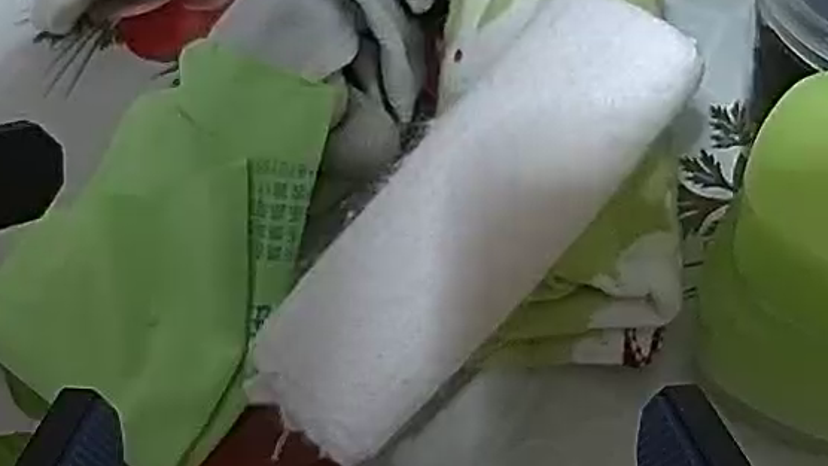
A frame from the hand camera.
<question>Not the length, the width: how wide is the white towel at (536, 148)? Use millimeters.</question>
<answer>35 mm</answer>
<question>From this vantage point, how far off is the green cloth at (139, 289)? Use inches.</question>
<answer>8.5 in</answer>
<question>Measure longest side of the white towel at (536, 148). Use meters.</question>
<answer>0.099 m</answer>
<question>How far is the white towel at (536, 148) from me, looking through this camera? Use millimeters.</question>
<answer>162 mm</answer>
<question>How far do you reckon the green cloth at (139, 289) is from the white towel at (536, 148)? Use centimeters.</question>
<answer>10.7 cm</answer>
